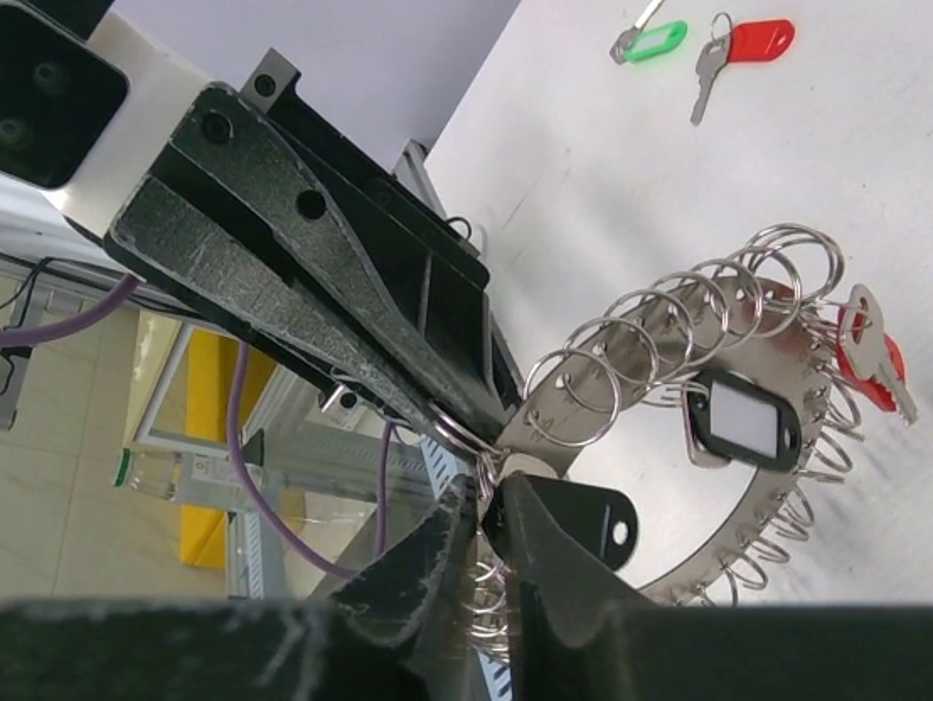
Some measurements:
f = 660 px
1. Which one's nearer, the black tag seen at <741, 422> or the red tag seen at <760, 41>?
the black tag
2. I'd like to know the width of the black tag seen at <741, 422>. In millimeters, please.
roughly 20 millimeters
